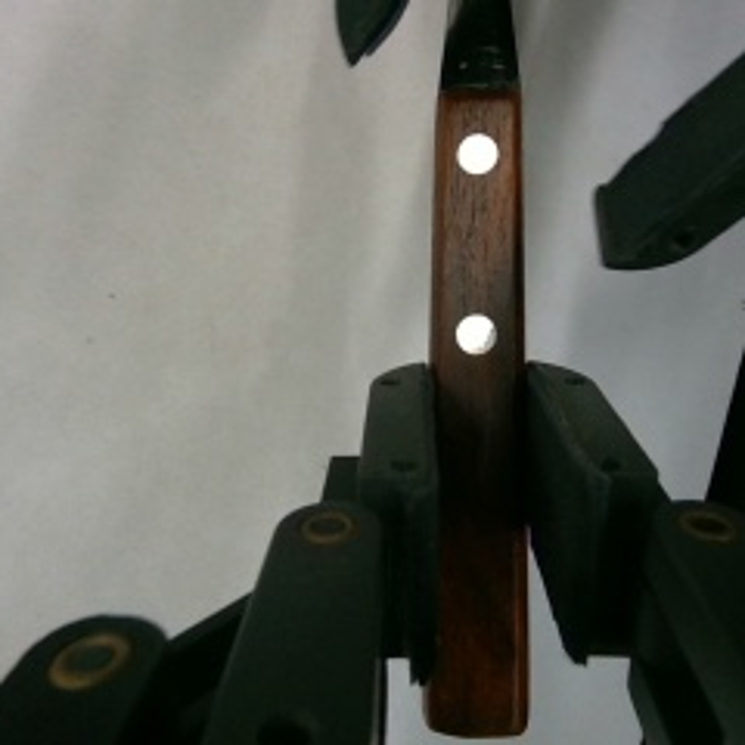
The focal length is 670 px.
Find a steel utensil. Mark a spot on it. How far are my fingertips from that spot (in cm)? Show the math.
Where the fingertips would meet: pixel (483, 412), depth ≈ 11.2 cm
Steel utensil: pixel (479, 386), depth ≈ 8.9 cm
Forward = object depth - fingertip depth = 8.9 - 11.2 = -2.3 cm
Right of the fingertips ≈ -0.3 cm
Down from the fingertips ≈ -0.5 cm
Total distance = √(forward² + right² + down²) = √((-2.3)² + (-0.3)² + (-0.5)²) = 2.4 cm
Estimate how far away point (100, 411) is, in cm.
14.1
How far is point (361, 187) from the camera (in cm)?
15.0
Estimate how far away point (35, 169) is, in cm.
14.1
